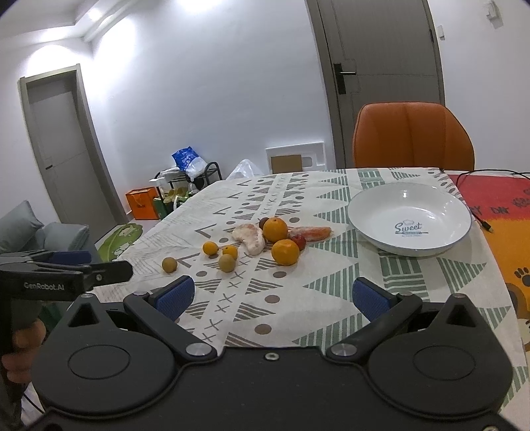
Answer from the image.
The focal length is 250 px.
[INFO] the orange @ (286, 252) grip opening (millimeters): 40
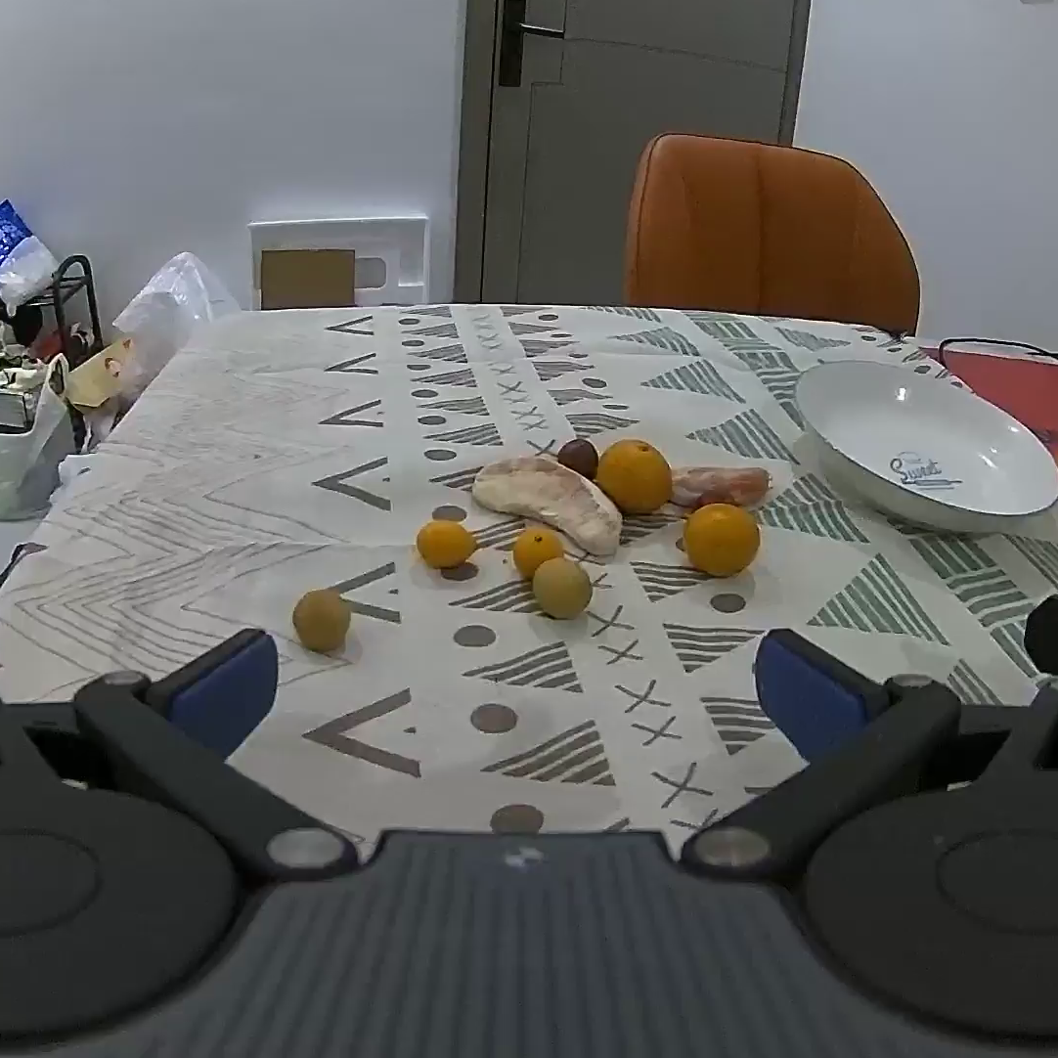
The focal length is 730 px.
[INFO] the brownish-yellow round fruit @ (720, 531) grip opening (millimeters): 39
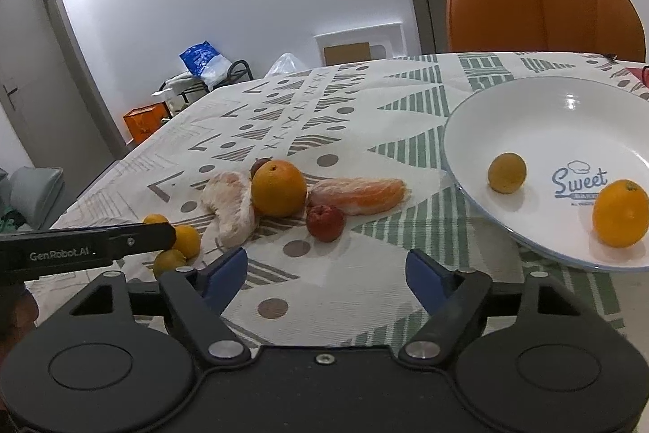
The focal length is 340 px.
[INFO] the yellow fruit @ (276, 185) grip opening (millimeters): 40
